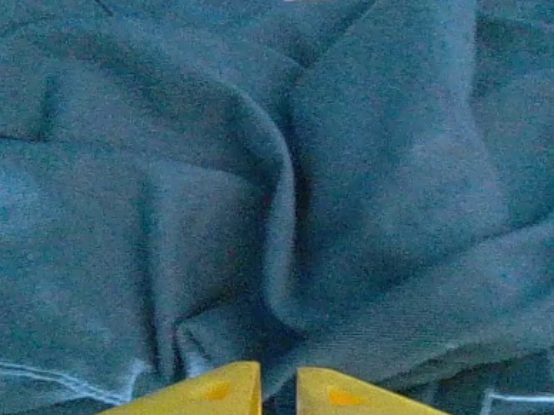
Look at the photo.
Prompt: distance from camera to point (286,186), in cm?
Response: 18.5 centimeters

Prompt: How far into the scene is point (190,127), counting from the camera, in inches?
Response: 7.5 inches

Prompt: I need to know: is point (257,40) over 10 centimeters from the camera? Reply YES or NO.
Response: YES

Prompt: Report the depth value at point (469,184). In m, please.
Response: 0.180 meters

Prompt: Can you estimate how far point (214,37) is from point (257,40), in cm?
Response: 2.0 centimeters

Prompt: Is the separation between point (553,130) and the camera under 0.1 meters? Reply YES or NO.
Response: NO

